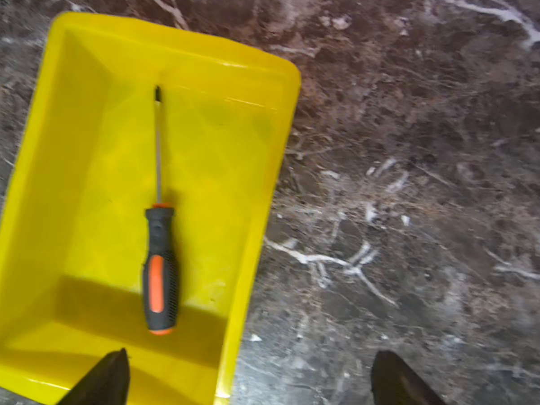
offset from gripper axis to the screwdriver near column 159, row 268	Left: 68 millimeters, then down: 74 millimeters
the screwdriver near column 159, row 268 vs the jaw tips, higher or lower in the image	Higher
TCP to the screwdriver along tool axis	130 millimeters
